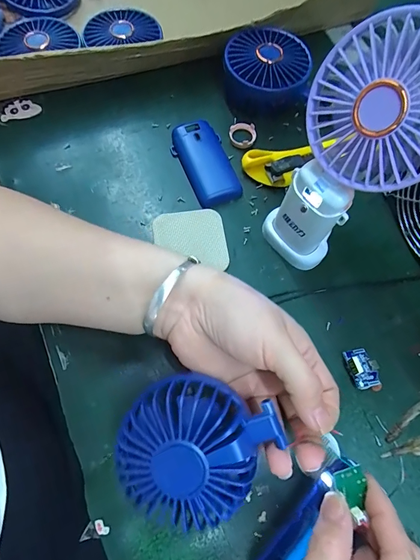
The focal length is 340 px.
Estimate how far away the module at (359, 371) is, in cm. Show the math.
Opposite edges: (357, 348), (367, 389)
True size: about 3.5 cm
Size in the image = sqrt((367 - 357)^2 + (389 - 348)^2) = 42 px
Distance from the camera = focal length * true size / size in the image = 340 * 3.5 / 42 = 28.3 cm
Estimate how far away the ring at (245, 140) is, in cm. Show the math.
Opposite edges: (228, 135), (257, 135)
True size: about 2.9 cm
Size in the image = 257 - 228 = 29 px
Distance from the camera = focal length * true size / size in the image = 340 * 2.9 / 29 = 34.0 cm
